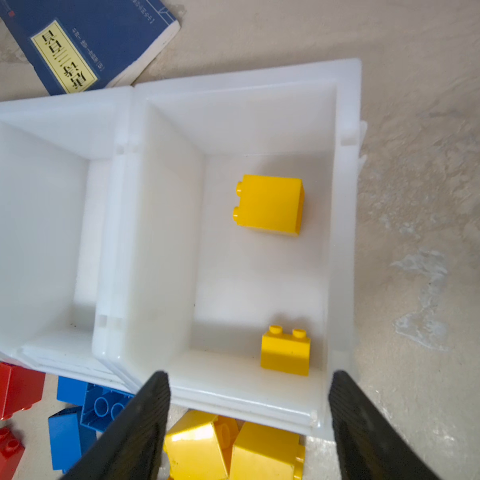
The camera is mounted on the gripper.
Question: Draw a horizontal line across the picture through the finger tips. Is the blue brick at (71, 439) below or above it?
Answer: below

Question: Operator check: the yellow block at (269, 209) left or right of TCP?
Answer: right

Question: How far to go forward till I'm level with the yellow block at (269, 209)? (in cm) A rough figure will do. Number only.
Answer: 10

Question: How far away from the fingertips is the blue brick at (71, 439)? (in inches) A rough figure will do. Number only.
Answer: 9

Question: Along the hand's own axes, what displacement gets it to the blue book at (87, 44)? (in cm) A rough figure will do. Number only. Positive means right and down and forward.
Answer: (-15, -12, 24)

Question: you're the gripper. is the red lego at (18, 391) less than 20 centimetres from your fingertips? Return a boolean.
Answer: false

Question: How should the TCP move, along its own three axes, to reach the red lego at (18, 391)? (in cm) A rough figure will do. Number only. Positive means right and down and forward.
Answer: (-20, 13, 9)

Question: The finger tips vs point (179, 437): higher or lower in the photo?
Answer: higher

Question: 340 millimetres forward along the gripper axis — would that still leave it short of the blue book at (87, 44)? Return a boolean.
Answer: false

